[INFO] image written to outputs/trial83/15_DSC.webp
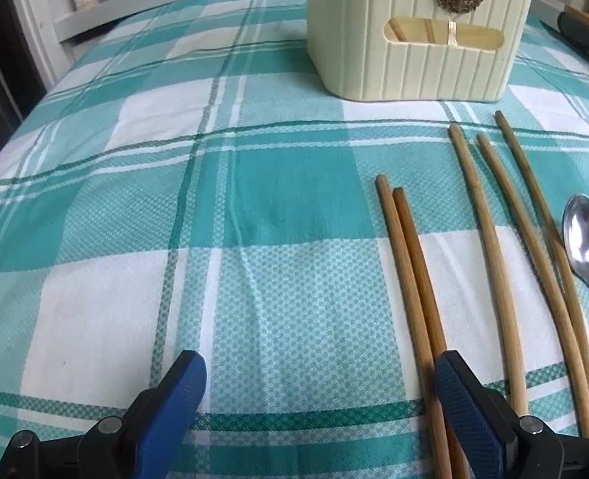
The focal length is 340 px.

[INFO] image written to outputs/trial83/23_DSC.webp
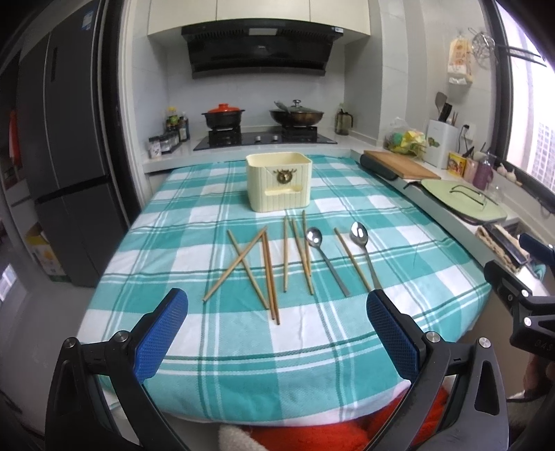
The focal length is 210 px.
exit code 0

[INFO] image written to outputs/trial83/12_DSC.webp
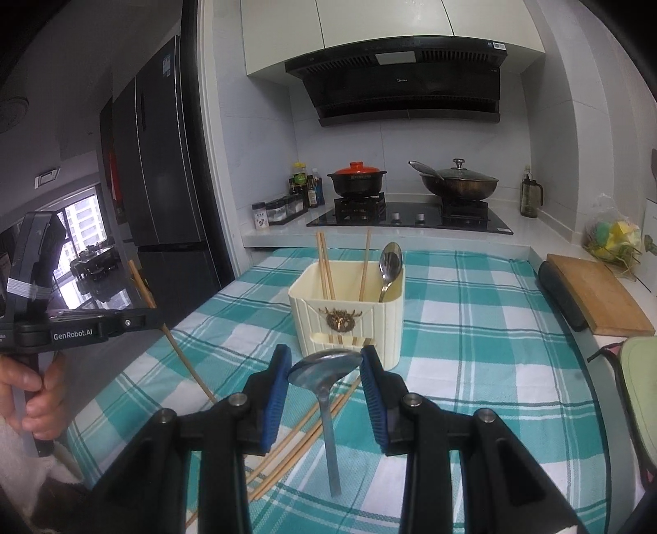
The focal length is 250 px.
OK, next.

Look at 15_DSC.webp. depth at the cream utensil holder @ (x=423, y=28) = 18 cm
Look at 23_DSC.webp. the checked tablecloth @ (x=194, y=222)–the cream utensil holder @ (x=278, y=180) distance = 23 cm
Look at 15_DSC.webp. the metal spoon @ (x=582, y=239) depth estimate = 13 cm
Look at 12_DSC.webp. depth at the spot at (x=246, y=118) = 87 cm
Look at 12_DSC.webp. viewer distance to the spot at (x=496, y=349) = 34 cm
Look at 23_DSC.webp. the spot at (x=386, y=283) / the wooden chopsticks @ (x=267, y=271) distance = 22 cm
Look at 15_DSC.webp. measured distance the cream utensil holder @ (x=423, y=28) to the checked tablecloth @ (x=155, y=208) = 20 cm
